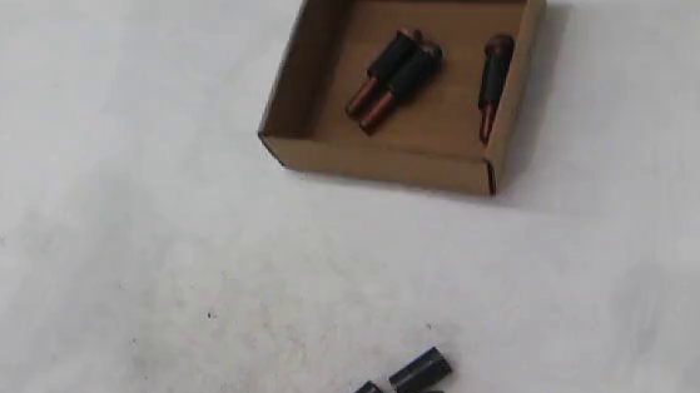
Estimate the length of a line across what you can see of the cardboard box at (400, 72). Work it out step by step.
Actual size ≈ 15.1 cm
Endpoints: (284, 56), (523, 89)
Apparent size = √((523 − 284)² + (89 − 56)²) = 241 px
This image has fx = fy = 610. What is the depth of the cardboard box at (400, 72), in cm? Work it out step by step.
Distance = focal length × actual size ÷ apparent size = 610 × 15.1 ÷ 241 = 38.2 cm
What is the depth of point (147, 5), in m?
0.515
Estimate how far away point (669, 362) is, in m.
0.318
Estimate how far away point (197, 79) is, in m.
0.473
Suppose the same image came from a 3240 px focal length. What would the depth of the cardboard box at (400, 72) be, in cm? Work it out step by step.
Distance = focal length × actual size ÷ apparent size = 3240 × 15.1 ÷ 241 = 203.0 cm
